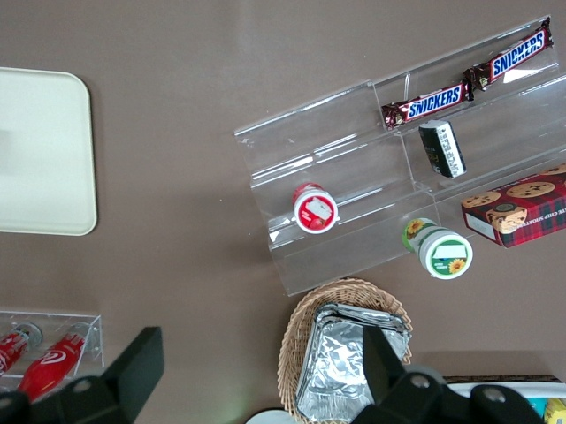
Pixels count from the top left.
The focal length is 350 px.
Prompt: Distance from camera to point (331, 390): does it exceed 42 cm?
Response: Yes

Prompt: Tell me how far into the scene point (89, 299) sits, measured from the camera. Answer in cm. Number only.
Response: 63.4

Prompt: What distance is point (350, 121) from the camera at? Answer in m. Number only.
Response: 0.561

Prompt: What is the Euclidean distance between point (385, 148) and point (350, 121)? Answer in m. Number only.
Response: 0.074

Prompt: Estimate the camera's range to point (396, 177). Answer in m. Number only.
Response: 0.589

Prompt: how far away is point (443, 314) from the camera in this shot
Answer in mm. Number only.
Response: 652

